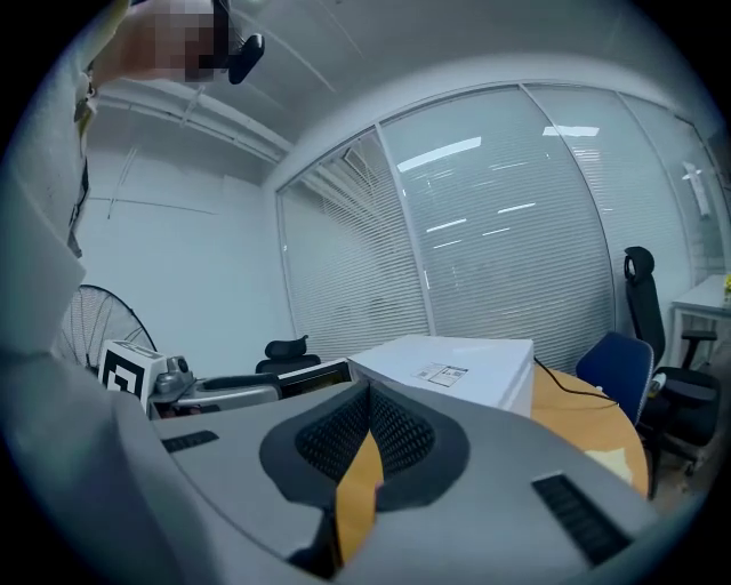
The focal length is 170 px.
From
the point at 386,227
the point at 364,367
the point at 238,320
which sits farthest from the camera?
the point at 238,320

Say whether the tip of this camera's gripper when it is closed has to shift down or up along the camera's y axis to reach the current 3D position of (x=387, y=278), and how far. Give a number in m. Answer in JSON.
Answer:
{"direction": "up", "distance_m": 0.145}

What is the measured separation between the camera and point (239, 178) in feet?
4.50

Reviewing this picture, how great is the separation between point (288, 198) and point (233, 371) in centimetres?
160.4

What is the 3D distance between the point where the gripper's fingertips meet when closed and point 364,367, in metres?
0.38

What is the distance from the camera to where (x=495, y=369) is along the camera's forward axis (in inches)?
10.42

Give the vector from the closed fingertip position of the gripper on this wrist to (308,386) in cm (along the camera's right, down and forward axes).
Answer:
(-18.1, 24.4, 38.3)

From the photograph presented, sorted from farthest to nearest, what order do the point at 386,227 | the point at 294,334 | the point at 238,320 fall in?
the point at 294,334 → the point at 238,320 → the point at 386,227

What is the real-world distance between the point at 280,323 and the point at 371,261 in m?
1.07

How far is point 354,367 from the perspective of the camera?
523 millimetres

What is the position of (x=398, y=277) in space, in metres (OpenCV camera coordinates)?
(0.182, -0.097, 1.030)

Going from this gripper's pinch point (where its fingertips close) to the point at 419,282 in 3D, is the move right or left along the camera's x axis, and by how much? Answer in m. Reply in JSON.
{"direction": "right", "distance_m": 0.307}

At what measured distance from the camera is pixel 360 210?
44.08 inches

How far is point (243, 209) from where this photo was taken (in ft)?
4.60

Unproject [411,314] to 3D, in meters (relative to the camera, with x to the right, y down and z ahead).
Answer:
(0.261, 0.131, 1.006)

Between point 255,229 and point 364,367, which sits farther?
point 255,229

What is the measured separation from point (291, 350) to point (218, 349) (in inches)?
23.10

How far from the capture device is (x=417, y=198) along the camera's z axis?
0.94m

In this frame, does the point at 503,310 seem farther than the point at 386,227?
No

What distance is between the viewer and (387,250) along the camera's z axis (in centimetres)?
104.8

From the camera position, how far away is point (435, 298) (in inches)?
36.62

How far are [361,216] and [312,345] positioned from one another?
1.10 m

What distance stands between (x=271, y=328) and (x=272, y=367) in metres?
0.45

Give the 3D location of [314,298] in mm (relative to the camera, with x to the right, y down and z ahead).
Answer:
(-430, 47, 1346)

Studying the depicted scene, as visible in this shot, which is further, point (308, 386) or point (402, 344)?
point (402, 344)

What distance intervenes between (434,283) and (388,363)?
63.3cm

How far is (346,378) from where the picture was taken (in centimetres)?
52.4
